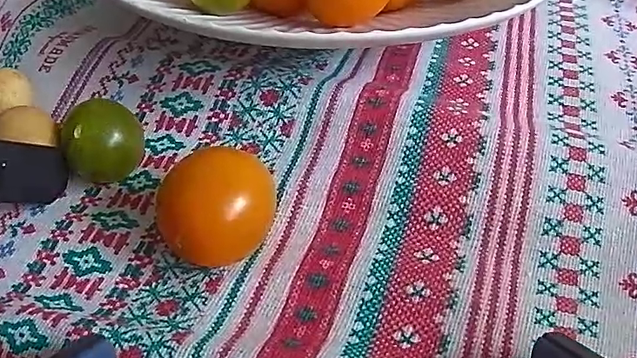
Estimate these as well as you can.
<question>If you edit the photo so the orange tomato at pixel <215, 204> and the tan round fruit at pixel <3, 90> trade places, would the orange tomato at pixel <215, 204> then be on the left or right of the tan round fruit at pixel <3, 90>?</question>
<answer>left</answer>
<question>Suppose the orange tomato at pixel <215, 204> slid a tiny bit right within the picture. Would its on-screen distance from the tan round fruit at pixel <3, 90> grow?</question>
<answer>yes</answer>
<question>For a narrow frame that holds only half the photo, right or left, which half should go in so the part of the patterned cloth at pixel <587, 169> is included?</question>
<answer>right</answer>
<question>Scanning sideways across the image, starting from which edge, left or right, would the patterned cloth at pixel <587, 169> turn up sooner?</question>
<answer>right</answer>
